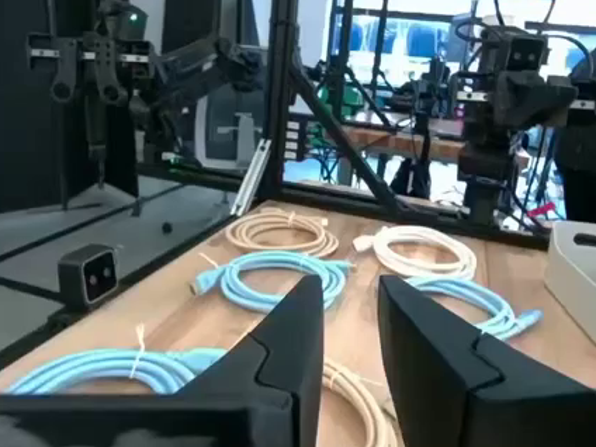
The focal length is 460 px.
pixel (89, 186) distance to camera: 10.7ft
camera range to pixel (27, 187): 9.0ft
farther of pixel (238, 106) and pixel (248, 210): pixel (238, 106)
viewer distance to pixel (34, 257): 7.6ft
